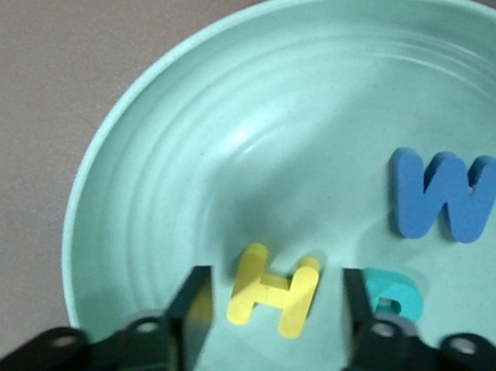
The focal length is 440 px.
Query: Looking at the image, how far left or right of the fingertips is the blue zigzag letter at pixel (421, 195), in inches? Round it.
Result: 2 in to the right
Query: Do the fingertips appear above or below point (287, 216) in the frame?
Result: below
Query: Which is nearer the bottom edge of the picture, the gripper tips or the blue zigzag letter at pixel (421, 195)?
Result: the gripper tips
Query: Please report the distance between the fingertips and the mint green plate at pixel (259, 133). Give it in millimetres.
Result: 64 mm
